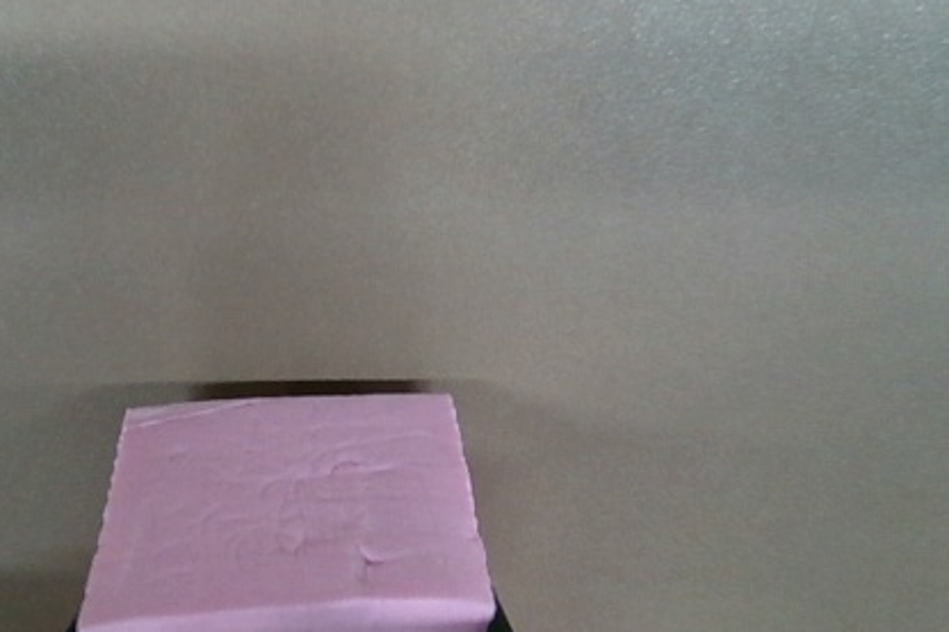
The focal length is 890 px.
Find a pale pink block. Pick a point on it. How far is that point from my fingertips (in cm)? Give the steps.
Where the fingertips would meet: at (296, 596), depth ~ 16.4 cm
Pale pink block: at (290, 585), depth ~ 13.0 cm
Forward = object depth - fingertip depth = 13.0 - 16.4 = -3.4 cm
Right of the fingertips ~ 0.1 cm
Down from the fingertips ~ -1.4 cm
Distance = sqrt(forward**2 + right**2 + down**2) = sqrt((-3.4)**2 + 0.1**2 + (-1.4)**2) = 3.7 cm
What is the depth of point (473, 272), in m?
0.18
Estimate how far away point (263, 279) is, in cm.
18.3
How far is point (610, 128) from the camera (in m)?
0.17
